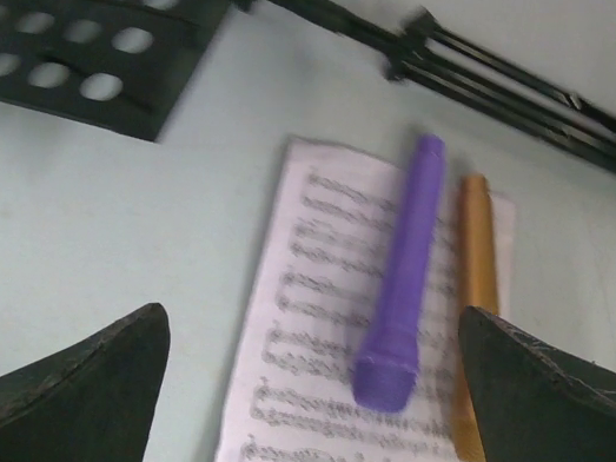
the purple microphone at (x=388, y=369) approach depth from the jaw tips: 8.4 centimeters
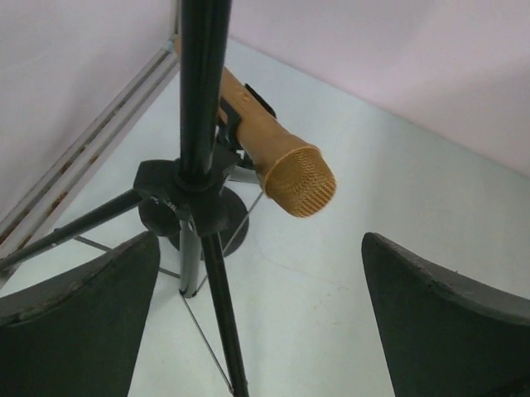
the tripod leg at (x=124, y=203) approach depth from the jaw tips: 7.8 centimeters
